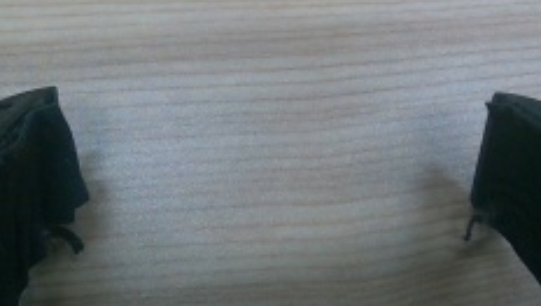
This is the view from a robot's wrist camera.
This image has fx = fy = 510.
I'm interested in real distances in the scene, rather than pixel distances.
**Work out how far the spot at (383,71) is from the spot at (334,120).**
0.018 m

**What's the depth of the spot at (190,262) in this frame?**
0.103 m

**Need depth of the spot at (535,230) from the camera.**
0.084 m

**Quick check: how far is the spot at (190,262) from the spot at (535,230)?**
0.061 m

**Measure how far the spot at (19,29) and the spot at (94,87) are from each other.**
0.026 m

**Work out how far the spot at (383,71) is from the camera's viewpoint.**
0.121 m

